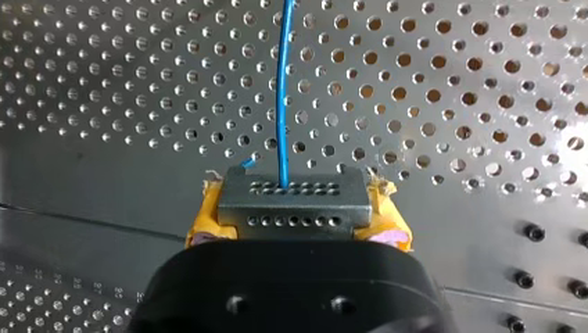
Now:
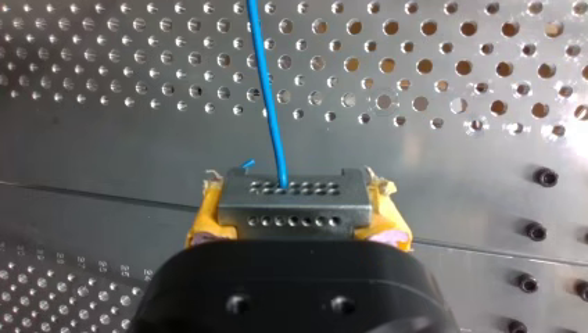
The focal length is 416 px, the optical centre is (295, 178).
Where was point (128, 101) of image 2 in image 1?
[152, 142]
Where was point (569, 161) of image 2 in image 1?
[556, 220]
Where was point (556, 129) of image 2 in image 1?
[545, 191]
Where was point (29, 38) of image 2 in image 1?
[60, 79]
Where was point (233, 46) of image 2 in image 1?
[254, 99]
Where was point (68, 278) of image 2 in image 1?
[84, 302]
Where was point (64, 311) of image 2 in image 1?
[78, 332]
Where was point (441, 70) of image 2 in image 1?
[443, 132]
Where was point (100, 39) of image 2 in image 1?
[128, 84]
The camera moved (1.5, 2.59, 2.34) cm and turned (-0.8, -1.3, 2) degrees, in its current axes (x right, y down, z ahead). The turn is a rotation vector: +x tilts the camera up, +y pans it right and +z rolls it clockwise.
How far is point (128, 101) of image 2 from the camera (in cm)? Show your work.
Match in image 1: (152, 142)
Lens distortion: small
With the camera's turn undone = (152, 142) rotated by (0.8, 1.3, -2) degrees = (161, 141)
Parallax in y = 141 - 101 = 40 px
Pixels from centre = 141 - 178 = -37 px
Depth = (focal length * move down - pixels from centre * move ahead) / parallax = (416 * 2.59 - (-37) * 2.34) / 40 = (1077.44 - (-86.58)) / 40 = 1164.02 / 40 = 29.1 cm
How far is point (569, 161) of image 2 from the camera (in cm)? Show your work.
Match in image 1: (556, 220)
Lens distortion: small
With the camera's turn undone = (556, 220) rotated by (0.8, 1.3, -2) degrees = (570, 205)
Parallax in y = 205 - 161 = 44 px
Pixels from centre = 205 - 178 = 27 px
Depth = (focal length * move down - pixels from centre * move ahead) / parallax = (416 * 2.59 - 27 * 2.34) / 44 = (1077.44 - 63.18) / 44 = 1014.26 / 44 = 23.1 cm
